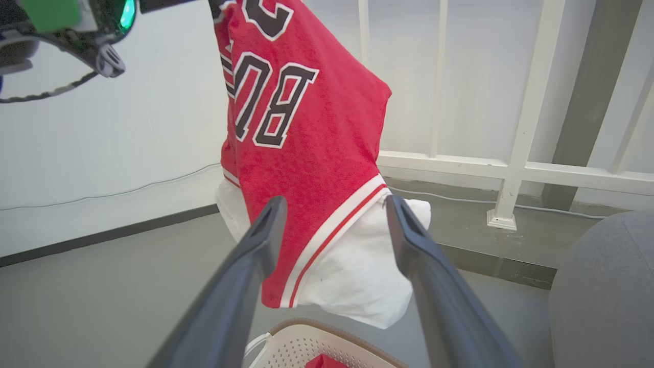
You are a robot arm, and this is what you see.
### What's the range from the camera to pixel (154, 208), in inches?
40.6

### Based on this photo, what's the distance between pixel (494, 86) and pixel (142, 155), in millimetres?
1231

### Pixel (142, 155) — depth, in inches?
36.4

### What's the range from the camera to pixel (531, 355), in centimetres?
47.0

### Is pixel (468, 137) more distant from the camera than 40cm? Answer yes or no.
yes

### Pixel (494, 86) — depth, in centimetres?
75.0

